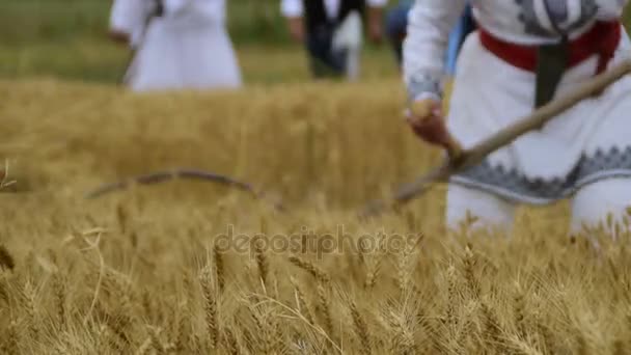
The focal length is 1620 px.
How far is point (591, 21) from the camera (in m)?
3.628
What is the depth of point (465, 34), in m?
3.937
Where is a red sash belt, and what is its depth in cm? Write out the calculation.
Pixel: (577, 48)
Edges: (487, 49), (619, 43)
Size in pixels = sqrt((619 - 487)^2 + (49 - 43)^2) = 132 px
Actual size ≈ 30.0 cm
Depth = focal length * actual size / size in pixels = 1620 * 30.0 / 132 = 368.2 cm
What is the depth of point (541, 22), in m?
3.658
